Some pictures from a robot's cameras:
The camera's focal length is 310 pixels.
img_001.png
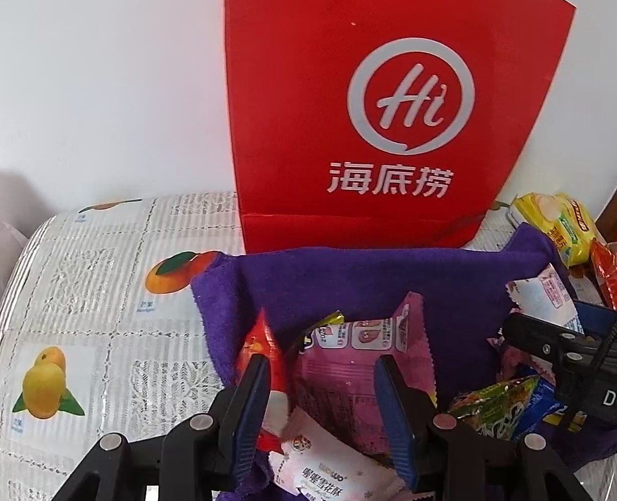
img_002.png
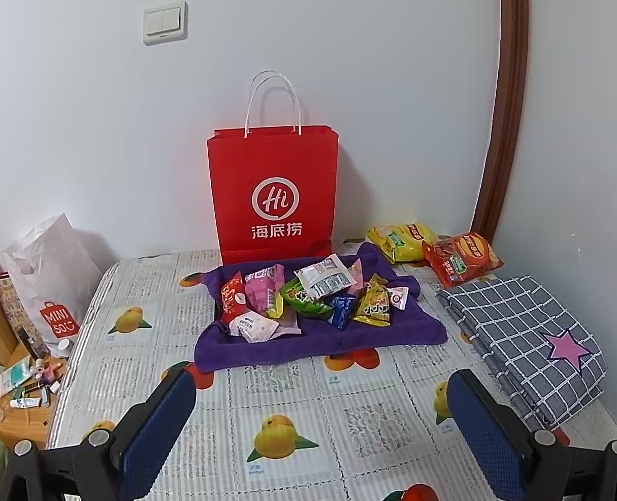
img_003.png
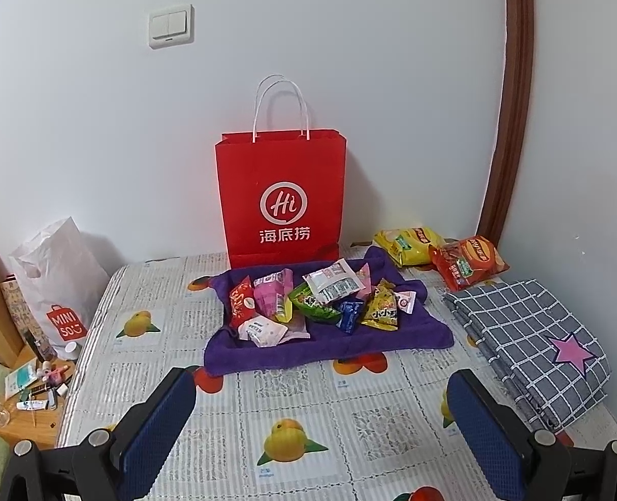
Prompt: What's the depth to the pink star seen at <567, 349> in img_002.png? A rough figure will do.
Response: About 39cm from the camera.

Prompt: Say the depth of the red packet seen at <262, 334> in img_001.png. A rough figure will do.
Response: Around 17cm.

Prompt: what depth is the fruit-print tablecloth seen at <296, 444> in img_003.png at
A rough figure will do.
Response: The fruit-print tablecloth seen at <296, 444> in img_003.png sits about 33cm away.

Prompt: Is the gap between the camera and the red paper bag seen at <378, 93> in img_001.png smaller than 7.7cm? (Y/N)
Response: N

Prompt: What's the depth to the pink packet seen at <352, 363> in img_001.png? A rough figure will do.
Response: 15cm, roughly.

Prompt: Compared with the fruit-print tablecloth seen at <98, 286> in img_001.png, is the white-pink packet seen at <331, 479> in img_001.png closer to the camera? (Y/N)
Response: Y

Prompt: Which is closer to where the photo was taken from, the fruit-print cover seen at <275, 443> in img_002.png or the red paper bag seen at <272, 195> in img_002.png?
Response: It's the fruit-print cover.

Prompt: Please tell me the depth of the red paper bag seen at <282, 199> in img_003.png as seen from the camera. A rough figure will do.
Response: Somewhere near 56cm.

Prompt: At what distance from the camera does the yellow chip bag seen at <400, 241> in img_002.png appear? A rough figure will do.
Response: 66cm, roughly.

